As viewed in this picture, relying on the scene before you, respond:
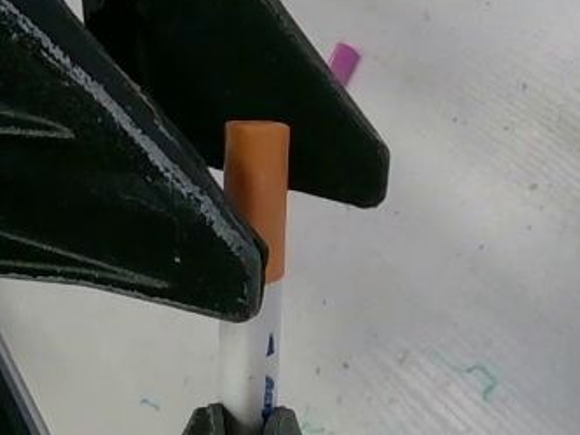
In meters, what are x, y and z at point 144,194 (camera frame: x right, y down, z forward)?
(-0.021, -0.003, 0.099)

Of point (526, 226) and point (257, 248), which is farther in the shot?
point (526, 226)

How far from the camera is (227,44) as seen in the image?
14.3 centimetres

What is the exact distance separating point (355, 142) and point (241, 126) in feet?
0.08

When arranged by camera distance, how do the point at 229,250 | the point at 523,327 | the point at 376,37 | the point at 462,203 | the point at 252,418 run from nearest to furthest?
1. the point at 229,250
2. the point at 252,418
3. the point at 523,327
4. the point at 462,203
5. the point at 376,37

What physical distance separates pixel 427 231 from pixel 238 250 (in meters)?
0.22

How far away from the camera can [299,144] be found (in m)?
0.14

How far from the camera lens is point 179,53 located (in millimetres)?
147

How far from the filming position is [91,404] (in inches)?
16.41

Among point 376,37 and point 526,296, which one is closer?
point 526,296

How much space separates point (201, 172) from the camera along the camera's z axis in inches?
3.87

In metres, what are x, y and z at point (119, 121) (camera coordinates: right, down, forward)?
(-0.024, -0.013, 0.096)

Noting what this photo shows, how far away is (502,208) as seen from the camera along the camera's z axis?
0.29 metres

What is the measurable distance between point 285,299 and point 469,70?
0.14 meters

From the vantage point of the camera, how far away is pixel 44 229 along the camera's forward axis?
110mm

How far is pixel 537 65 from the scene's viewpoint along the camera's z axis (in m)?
0.30

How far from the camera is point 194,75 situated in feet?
0.48

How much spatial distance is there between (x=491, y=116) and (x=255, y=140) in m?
0.20

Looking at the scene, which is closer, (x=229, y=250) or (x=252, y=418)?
(x=229, y=250)

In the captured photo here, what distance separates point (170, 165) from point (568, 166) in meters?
0.22

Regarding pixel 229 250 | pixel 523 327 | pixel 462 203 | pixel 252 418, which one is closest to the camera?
pixel 229 250

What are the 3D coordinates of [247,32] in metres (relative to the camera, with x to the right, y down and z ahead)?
(-0.009, -0.036, 0.140)

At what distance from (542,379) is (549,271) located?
4.2 cm
